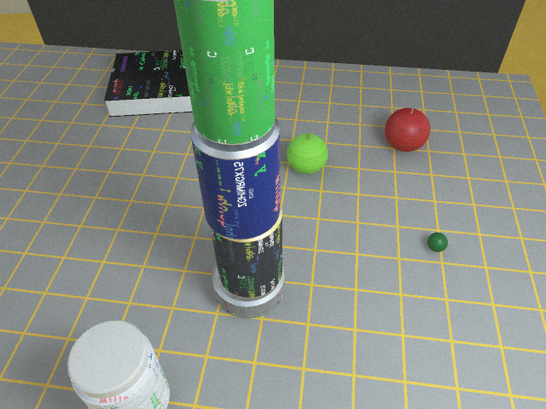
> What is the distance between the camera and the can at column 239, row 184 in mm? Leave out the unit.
393
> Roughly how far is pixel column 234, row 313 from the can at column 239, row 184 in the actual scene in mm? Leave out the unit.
214
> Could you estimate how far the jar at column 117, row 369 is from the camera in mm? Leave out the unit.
405
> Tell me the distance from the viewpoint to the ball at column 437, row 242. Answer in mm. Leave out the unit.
602
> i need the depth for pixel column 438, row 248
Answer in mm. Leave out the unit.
604
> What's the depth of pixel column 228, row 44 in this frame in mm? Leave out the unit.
309
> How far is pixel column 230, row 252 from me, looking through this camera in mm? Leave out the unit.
474
